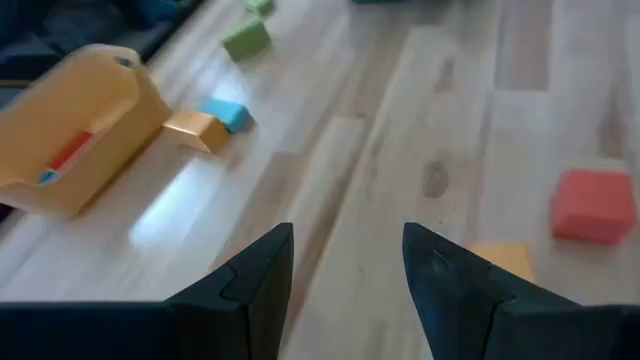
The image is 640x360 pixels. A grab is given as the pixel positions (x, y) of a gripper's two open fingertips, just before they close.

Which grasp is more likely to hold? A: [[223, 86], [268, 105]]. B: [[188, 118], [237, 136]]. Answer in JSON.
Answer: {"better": "B", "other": "misses"}

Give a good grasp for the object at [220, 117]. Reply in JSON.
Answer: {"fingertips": [[188, 156], [232, 98]]}

